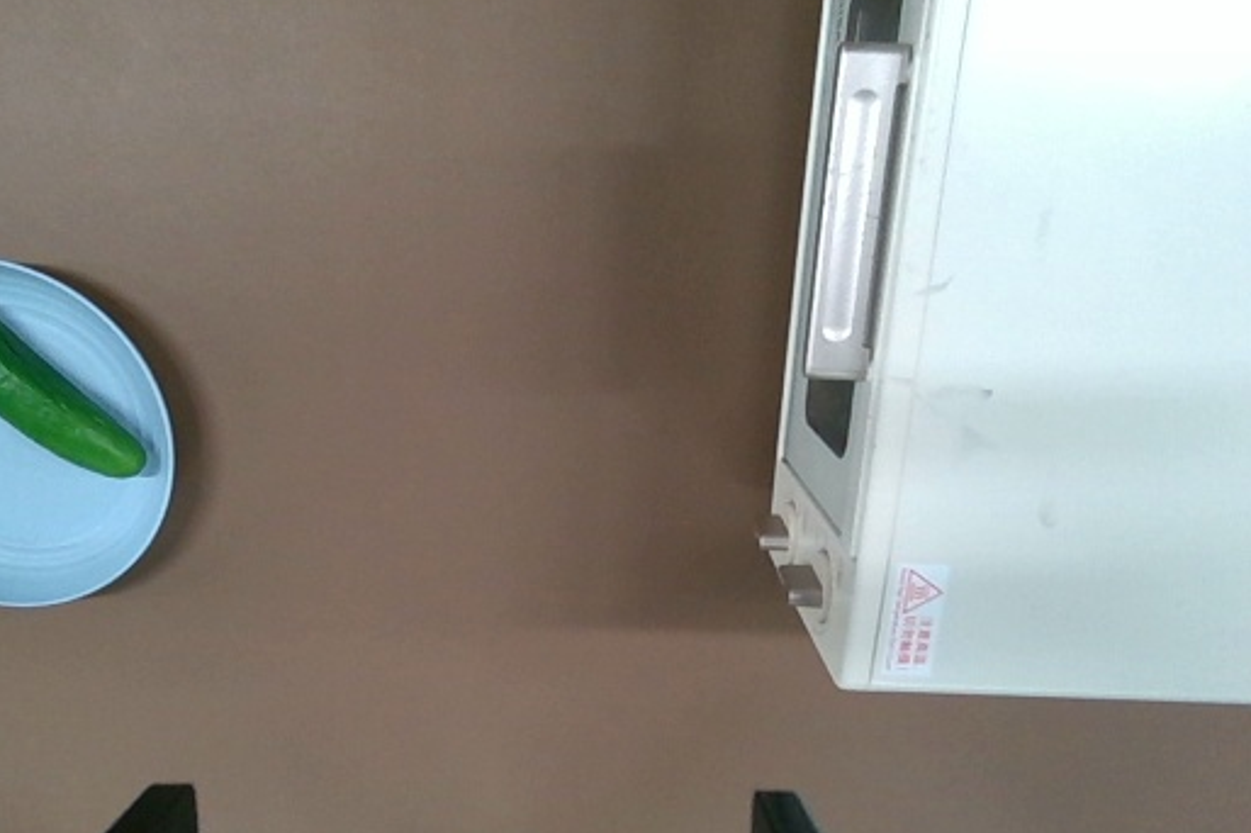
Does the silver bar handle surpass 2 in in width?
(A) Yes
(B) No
B
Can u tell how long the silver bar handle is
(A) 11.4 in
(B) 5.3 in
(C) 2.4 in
B
